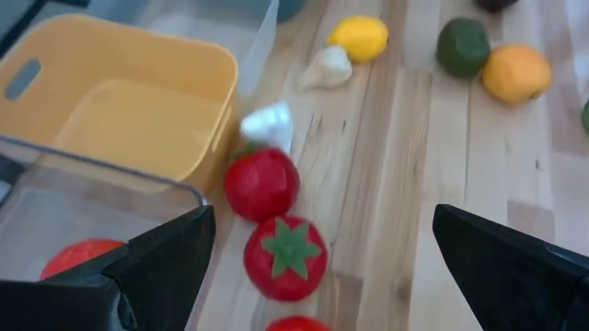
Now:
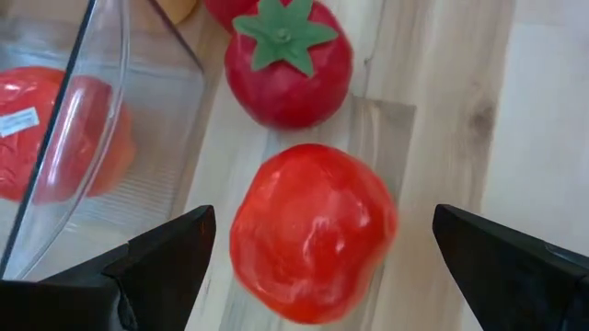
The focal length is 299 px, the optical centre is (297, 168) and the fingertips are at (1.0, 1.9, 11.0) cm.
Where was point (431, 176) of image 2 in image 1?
out of view
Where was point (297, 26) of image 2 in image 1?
[299, 244]
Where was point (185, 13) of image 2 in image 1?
[206, 189]
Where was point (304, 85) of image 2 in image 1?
[300, 284]
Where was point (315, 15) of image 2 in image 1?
[310, 237]
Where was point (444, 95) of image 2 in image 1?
[381, 273]
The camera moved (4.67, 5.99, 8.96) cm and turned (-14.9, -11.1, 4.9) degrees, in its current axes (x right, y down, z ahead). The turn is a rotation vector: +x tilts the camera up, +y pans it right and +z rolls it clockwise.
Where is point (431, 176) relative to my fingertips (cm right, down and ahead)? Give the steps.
Match in image 1: out of view, so can't triangulate
Depth by eye: about 17.2 cm
Right of the camera = (x - centre x) * depth / focal length = (431 - 297) * 17.2 / 299 = 7.7 cm
Down from the camera = (y - centre y) * depth / focal length = (176 - 168) * 17.2 / 299 = 0.5 cm
Offset = (right, down, depth) - fingertips = (7.7, 0.5, 17.2) - (1.0, 1.9, 11.0) = (6.7, -1.4, 6.2) cm
Would closing now pinch that exact spot? no
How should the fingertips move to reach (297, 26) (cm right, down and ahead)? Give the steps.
Match in image 1: (299, 244)
Lens distortion: small
Without the rotation = (299, 244) rotated by (14.9, 11.1, -4.9) degrees = (360, 162)
Parallax in y = 162 - 26 = 136 px
Pixels from centre = 162 - 168 = -6 px
Depth = (focal length * move down - pixels from centre * move ahead) / parallax = (299 * 5.99 - (-6) * 8.96) / 136 = (1791.01 - (-53.76)) / 136 = 1844.77 / 136 = 13.6 cm
Right of the camera = (x - centre x) * depth / focal length = (297 - 297) * 13.6 / 299 = 0.0 cm
Down from the camera = (y - centre y) * depth / focal length = (26 - 168) * 13.6 / 299 = -6.5 cm
Offset = (right, down, depth) - fingertips = (0.0, -6.5, 13.6) - (1.0, 1.9, 11.0) = (-1.0, -8.4, 2.6) cm
Would closing now pinch that exact spot? no
